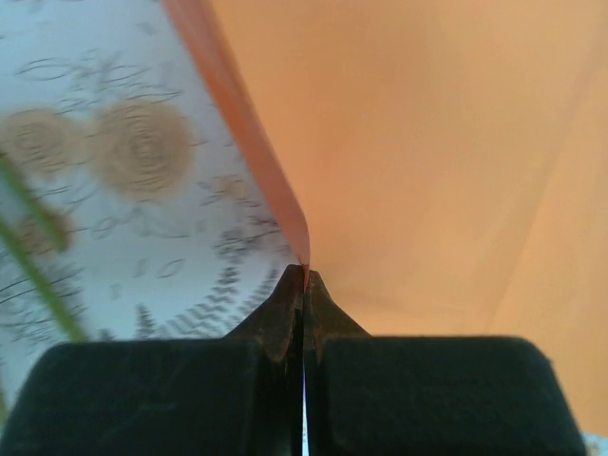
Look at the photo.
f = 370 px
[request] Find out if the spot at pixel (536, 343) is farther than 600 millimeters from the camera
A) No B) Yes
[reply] A
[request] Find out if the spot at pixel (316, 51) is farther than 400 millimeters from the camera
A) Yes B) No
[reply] B
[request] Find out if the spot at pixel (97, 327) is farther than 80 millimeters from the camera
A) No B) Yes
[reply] B
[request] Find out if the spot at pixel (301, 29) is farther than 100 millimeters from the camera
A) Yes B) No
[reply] A
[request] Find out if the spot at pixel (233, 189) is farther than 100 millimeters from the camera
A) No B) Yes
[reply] B
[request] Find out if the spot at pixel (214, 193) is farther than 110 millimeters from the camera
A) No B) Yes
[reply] B
